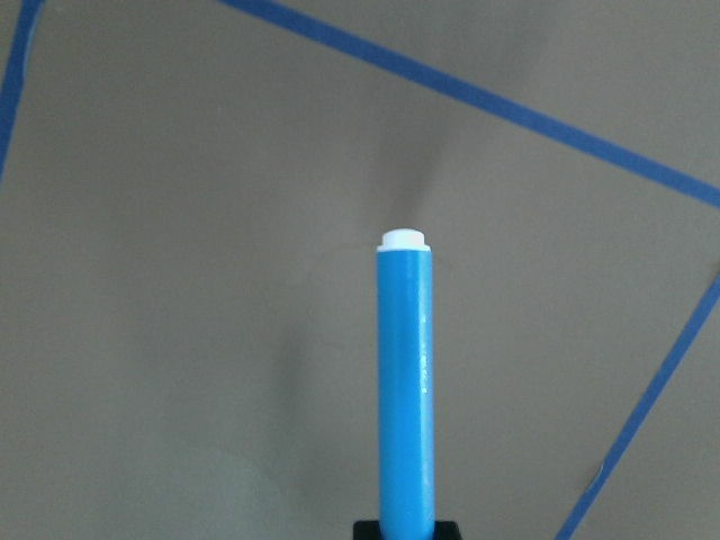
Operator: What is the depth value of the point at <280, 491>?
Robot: Around 339 mm
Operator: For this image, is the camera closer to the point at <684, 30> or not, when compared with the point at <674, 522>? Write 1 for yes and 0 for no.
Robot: 1
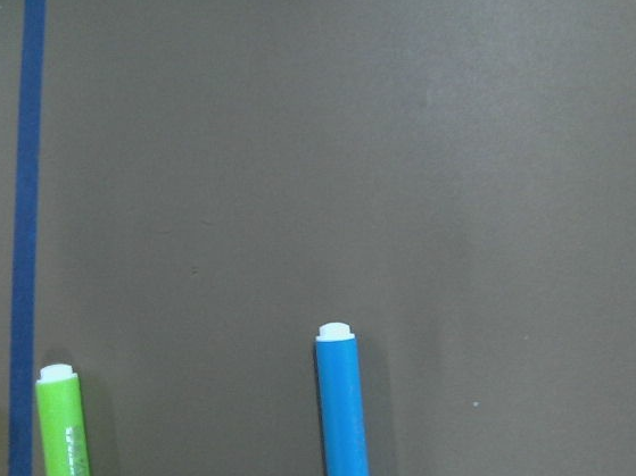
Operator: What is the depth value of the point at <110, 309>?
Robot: Around 227 mm
